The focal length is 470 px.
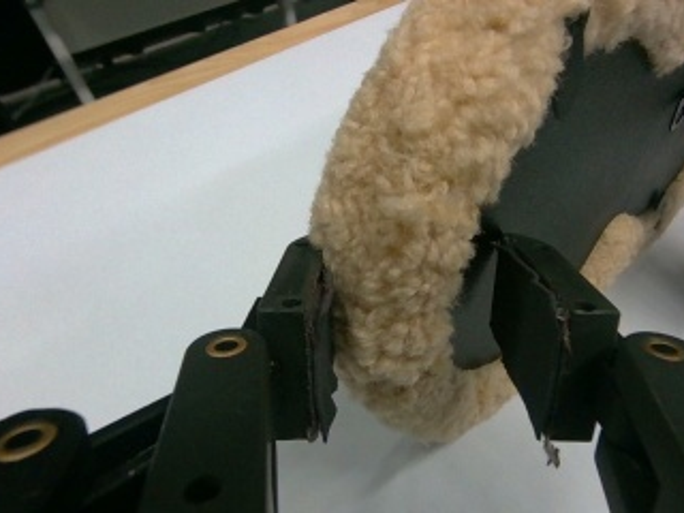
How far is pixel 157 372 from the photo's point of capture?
0.188 metres

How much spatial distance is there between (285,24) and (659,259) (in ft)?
5.776

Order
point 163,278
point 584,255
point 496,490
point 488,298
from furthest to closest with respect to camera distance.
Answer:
point 163,278 → point 584,255 → point 496,490 → point 488,298

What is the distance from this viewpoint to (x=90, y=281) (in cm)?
22.9

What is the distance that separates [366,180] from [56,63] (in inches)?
71.06

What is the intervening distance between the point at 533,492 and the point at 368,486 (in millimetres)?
51

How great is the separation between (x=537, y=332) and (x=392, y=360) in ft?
0.090

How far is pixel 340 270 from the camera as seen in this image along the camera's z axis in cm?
8.8

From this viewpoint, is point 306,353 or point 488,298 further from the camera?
point 488,298

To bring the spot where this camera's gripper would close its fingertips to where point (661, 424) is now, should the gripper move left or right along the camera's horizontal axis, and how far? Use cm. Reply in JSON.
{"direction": "right", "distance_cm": 2.1}

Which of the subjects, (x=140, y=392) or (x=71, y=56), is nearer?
(x=140, y=392)

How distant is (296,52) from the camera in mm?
384

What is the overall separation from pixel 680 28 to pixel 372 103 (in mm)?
82

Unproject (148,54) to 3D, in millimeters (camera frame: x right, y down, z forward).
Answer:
(-760, -798, 1882)

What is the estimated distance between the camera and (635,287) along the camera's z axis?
18.5 cm

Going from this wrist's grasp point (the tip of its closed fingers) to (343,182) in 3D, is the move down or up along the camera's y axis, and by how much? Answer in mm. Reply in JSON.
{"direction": "up", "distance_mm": 21}

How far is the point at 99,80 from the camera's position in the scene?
5.690 feet

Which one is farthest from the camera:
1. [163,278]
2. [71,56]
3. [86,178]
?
[71,56]

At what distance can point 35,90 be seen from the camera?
1.552 m

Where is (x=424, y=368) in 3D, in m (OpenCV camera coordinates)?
(0.017, 0.023, 0.094)

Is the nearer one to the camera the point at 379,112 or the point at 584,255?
the point at 379,112

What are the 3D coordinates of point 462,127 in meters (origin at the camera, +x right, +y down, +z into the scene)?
(0.020, -0.022, 0.077)

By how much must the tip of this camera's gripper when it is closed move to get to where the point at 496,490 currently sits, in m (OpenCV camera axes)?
(0.031, 0.065, 0.028)

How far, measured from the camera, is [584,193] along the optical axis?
0.450ft

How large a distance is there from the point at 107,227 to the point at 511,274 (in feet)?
0.751

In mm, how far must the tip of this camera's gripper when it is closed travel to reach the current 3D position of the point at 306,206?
143

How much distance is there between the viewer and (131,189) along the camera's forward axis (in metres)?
0.277
